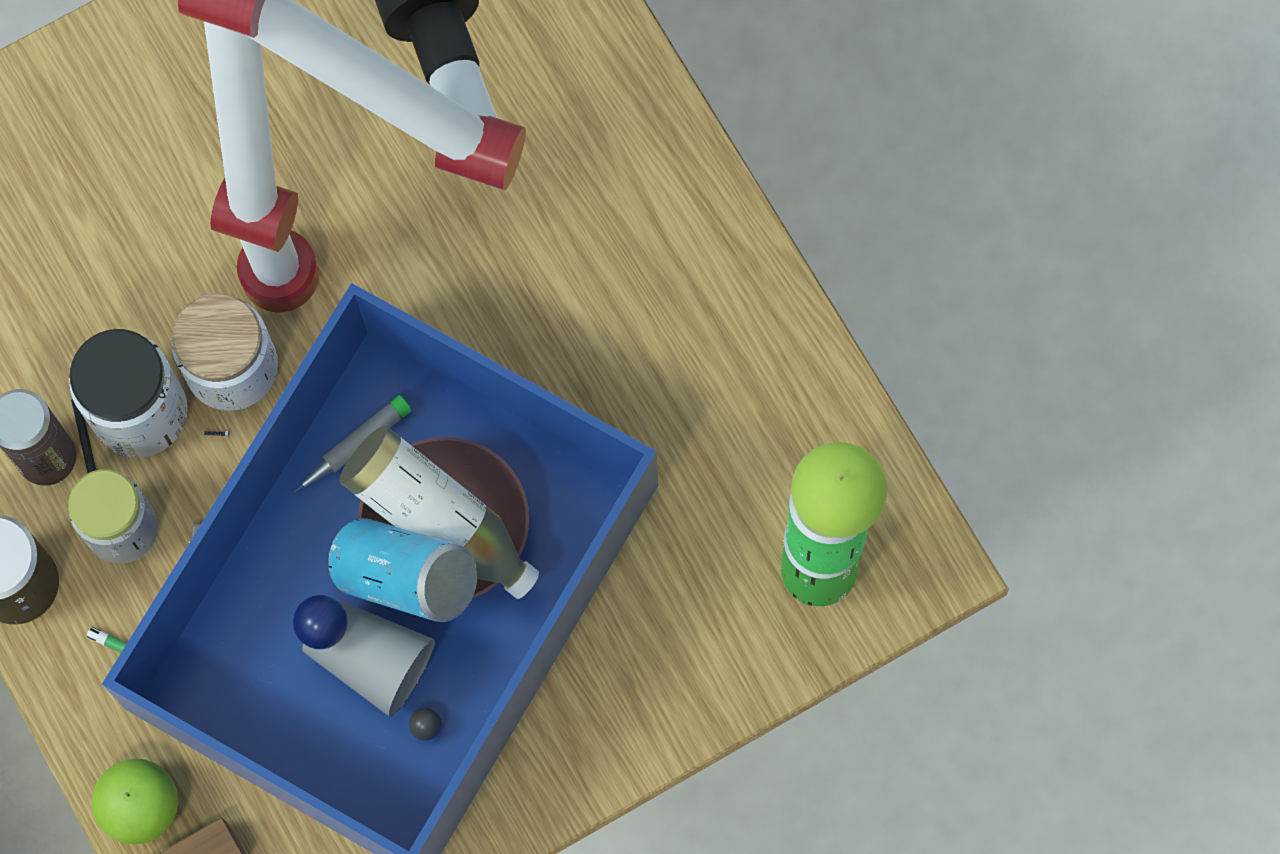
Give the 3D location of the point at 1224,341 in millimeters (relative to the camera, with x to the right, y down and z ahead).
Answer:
(631, -92, 3666)

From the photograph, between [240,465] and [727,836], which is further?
[727,836]

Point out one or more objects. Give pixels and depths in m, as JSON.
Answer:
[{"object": "jar", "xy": [112, 516], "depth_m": 2.868}, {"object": "bottle", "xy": [434, 506], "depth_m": 2.831}]

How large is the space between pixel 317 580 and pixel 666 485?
0.315m

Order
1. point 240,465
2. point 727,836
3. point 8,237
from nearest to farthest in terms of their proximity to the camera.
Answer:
point 240,465
point 8,237
point 727,836

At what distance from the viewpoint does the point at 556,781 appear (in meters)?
2.902

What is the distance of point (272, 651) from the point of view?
293.3 cm

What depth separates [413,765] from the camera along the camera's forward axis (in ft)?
9.531

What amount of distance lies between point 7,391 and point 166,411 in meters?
0.136

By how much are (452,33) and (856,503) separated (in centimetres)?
49.9

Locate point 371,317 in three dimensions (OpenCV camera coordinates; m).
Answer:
(-0.232, -0.095, 2.939)

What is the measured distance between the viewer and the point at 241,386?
2927 mm

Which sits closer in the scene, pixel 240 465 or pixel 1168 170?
pixel 240 465

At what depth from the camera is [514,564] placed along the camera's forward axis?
113.16 inches

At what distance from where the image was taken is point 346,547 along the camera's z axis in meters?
2.845

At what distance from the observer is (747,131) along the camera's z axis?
3.738m

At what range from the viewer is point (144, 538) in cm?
292.3

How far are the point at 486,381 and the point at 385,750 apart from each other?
328 millimetres
